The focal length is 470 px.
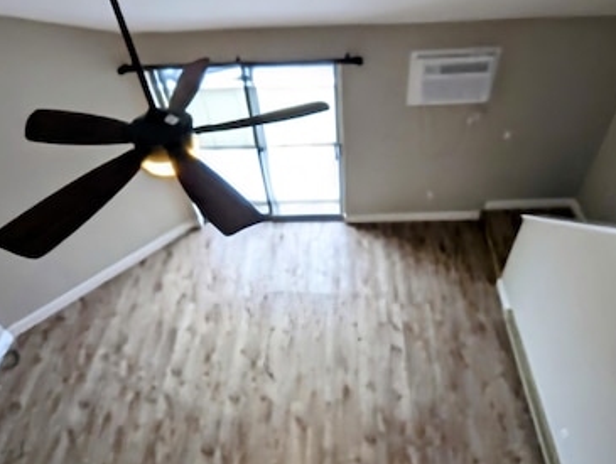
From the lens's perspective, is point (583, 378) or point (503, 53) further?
point (503, 53)

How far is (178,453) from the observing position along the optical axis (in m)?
2.66

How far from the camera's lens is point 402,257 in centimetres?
349

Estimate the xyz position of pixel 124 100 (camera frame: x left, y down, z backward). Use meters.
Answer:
(1.16, -0.85, -3.08)

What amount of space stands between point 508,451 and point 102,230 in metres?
2.92

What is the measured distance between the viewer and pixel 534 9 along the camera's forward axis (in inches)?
94.7

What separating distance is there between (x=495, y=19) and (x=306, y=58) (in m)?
1.14

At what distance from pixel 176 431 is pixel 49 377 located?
0.96 m

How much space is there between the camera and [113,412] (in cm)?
288

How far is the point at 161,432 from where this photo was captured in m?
2.76

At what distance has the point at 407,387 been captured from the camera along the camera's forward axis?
9.01ft

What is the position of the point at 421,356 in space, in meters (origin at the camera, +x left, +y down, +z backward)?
(-0.72, 0.78, -2.87)

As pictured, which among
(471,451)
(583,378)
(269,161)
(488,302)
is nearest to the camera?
(583,378)

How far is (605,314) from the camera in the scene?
1.78 meters

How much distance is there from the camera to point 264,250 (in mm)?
3687

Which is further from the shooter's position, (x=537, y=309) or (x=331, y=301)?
(x=331, y=301)

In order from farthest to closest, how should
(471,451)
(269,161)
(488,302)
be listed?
(269,161), (488,302), (471,451)

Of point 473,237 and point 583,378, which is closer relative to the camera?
point 583,378

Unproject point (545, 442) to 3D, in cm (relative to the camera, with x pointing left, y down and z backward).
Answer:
(-125, 110, -236)

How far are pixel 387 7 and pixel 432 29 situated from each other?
519 mm

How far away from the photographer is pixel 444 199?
3628 millimetres

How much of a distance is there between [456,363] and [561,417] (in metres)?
0.68

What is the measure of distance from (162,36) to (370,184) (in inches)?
68.3
